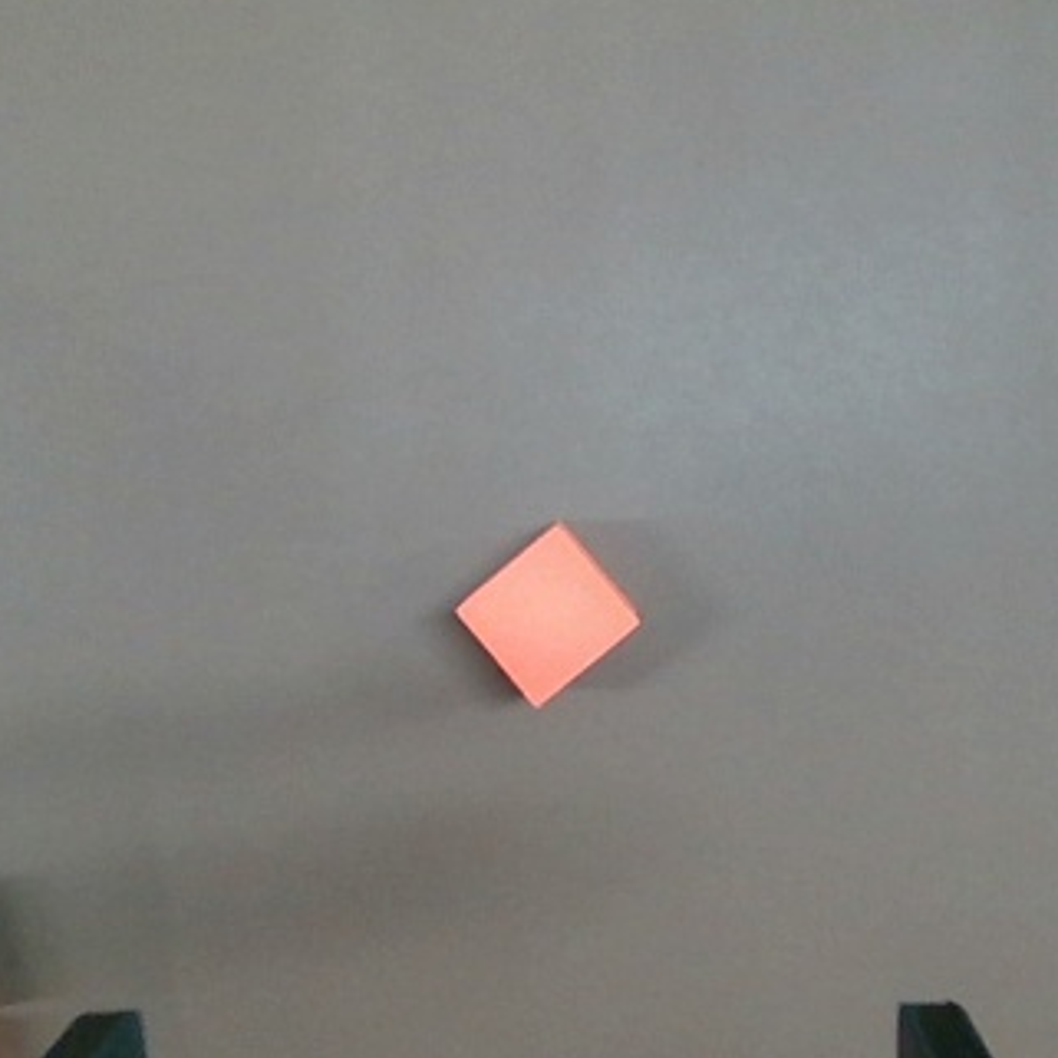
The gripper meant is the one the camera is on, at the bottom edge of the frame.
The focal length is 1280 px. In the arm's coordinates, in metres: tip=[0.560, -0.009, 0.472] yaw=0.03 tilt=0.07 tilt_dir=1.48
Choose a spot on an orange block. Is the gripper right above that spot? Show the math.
Orange block: pixel (545, 611)
Where the gripper would land: (571, 650)
Offset right in the image ≈ -0.011 m
Offset up in the image ≈ 0.018 m
Image right, in the arm's axes = (cos(yaw), sin(yaw)) = (cos(0.03), sin(0.03)) = (1.000, 0.030)
Image up, in the arm's axes = (-sin(yaw), cos(yaw)) = (-0.030, 1.000)
Move = offset right × image right + offset up × image up = -0.011 × (1.000, 0.030) + 0.018 × (-0.030, 1.000) = (-0.012, 0.018) m
New position = tip + move = (0.560, -0.009) + (-0.012, 0.018) = (0.548, 0.009) m
Length of the move = √((-0.012)² + 0.018²) = 0.022 m
Lined up (within 0.02 m)? 0.022 ≥ 0.02, so no
